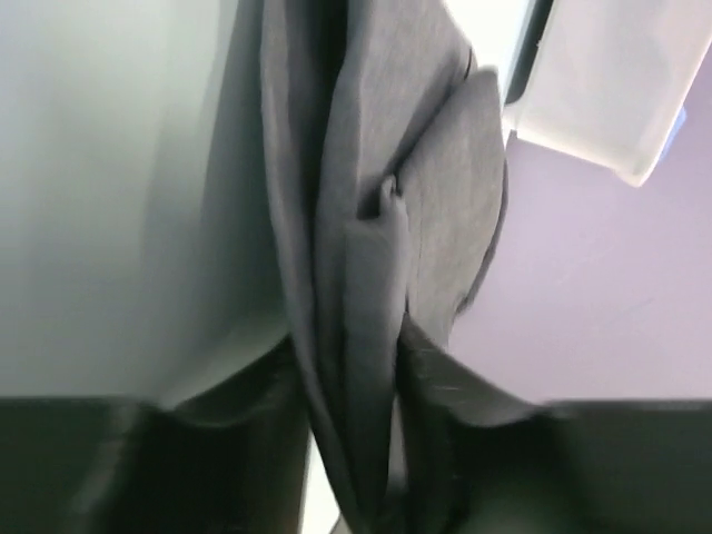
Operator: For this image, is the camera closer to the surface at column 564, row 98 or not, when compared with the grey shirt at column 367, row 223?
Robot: No
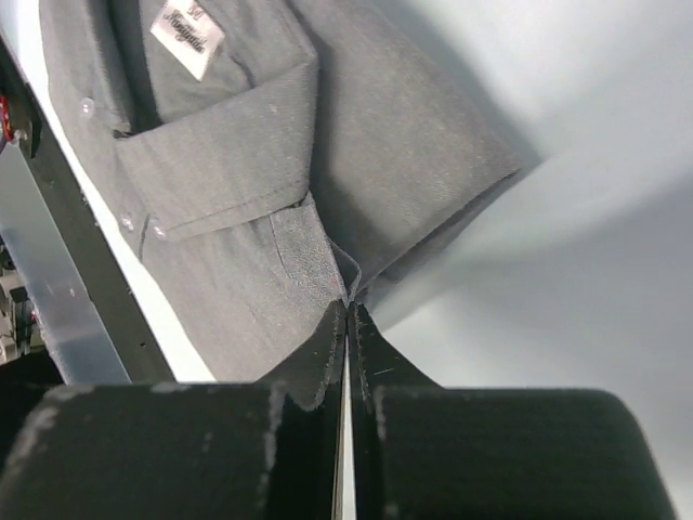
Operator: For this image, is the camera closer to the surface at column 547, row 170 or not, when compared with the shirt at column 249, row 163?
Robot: Yes
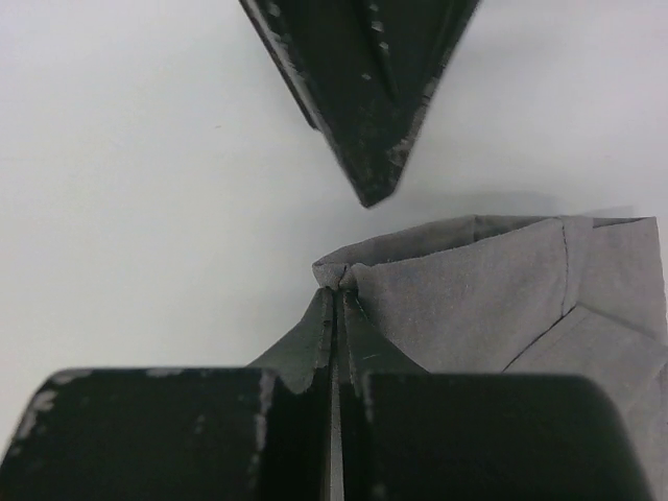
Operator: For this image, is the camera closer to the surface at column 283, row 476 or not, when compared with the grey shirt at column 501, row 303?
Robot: Yes
